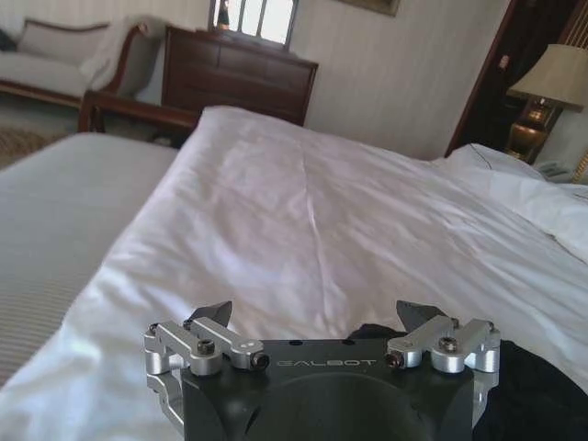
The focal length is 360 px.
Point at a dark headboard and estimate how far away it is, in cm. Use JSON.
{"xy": [213, 69], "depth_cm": 275.9}
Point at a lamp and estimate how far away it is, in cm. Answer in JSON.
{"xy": [556, 80], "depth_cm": 211.1}
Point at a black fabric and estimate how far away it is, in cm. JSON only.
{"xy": [536, 403], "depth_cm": 39.6}
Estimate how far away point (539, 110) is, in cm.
227.2
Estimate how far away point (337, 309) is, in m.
0.484
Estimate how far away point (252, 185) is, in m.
0.827
